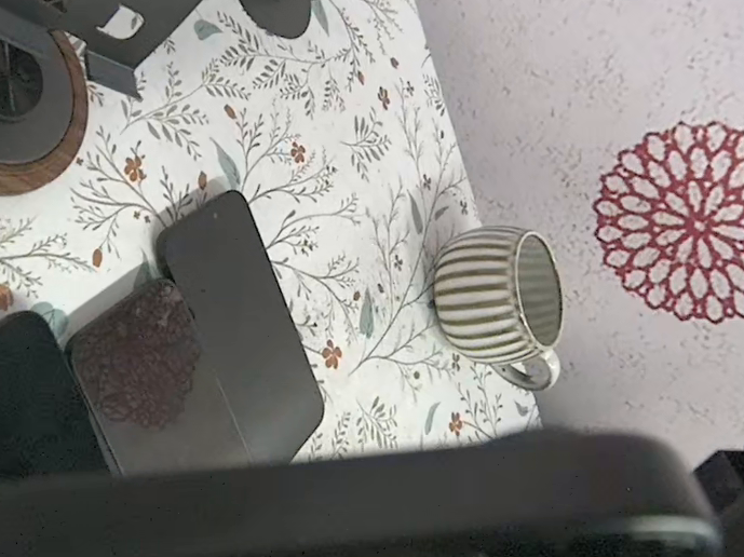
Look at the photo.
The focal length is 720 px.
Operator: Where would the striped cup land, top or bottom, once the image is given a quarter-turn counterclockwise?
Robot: Top
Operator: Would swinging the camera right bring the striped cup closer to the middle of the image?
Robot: Yes
